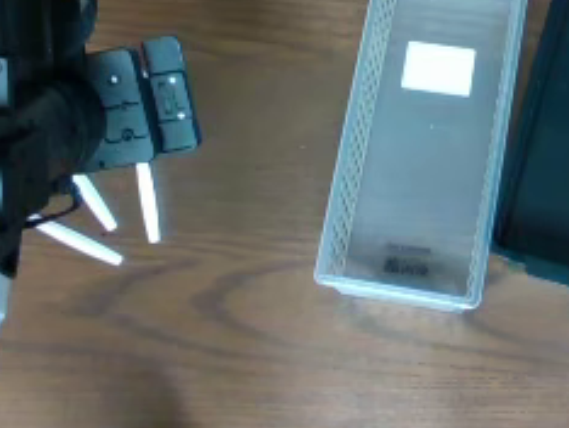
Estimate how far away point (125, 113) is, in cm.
60.9
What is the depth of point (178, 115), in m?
0.629
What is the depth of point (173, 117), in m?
0.629
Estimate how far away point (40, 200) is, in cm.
48.6
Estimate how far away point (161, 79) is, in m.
0.625
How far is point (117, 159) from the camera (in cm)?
61.3
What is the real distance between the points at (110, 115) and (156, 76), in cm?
3.6
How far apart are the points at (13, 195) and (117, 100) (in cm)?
16.0
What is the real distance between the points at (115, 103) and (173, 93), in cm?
3.4
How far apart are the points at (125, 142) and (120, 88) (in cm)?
3.0
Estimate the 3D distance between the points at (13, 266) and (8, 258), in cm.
0.7
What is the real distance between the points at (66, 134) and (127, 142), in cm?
6.2
